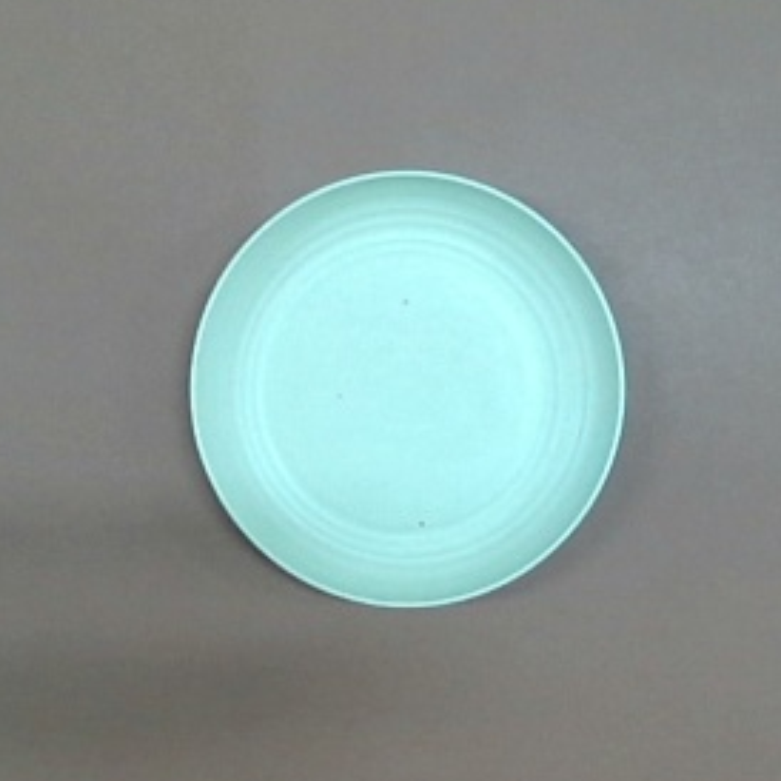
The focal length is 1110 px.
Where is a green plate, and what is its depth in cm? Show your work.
Pixel: (409, 349)
Opposite edges: (407, 172), (407, 605)
Span in pixels = 605 - 172 = 433 px
True span ≈ 22.3 cm
Depth = focal length · true span / span in pixels = 1110 · 22.3 / 433 = 57.2 cm
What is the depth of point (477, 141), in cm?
57.8
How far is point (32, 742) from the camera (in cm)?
60.8
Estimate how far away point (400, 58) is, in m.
0.572
